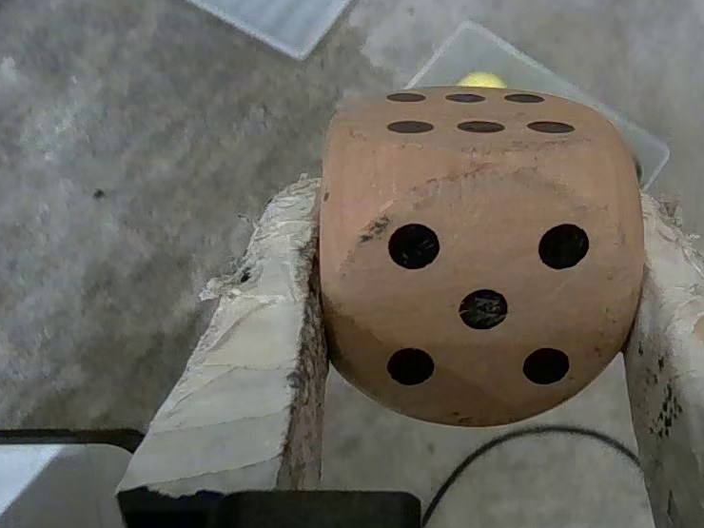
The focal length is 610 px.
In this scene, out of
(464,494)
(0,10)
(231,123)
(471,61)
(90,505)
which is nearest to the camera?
(90,505)

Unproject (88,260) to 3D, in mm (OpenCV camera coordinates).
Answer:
(-308, -6, 758)

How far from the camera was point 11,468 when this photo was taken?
43.6cm

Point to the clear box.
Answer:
(648, 153)

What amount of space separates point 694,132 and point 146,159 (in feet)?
2.19

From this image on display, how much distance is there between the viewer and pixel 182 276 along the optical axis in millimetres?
734

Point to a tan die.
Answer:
(480, 258)

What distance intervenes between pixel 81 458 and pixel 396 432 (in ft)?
1.04

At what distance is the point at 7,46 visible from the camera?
860 millimetres

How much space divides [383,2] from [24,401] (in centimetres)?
64.3

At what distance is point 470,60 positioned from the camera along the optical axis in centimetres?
69.5

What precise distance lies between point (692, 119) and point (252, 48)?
0.56 metres

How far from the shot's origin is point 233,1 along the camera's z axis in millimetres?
823

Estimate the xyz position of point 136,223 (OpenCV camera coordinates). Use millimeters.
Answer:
(-255, -50, 761)

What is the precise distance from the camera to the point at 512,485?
2.023 feet

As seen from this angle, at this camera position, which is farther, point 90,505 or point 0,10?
point 0,10

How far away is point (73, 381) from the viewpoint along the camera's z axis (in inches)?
28.46

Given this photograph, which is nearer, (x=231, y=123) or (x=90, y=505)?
(x=90, y=505)

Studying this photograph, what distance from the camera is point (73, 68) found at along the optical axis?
2.737ft
